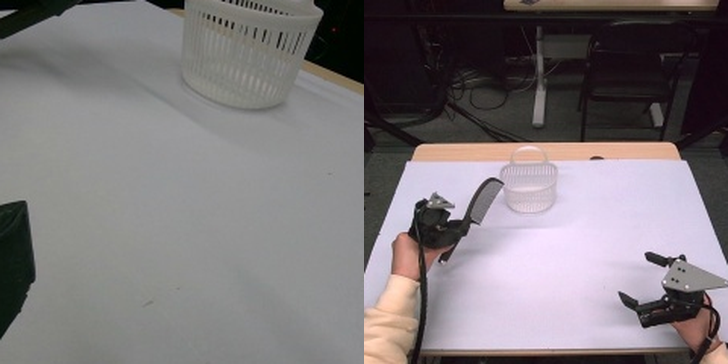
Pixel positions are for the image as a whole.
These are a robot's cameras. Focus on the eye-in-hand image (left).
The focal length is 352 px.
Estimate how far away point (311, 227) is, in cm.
24.2
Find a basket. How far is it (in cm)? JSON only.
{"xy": [251, 45], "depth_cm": 31.9}
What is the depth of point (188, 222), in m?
0.23
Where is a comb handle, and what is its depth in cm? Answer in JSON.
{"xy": [25, 18], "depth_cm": 36.4}
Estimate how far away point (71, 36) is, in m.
0.48
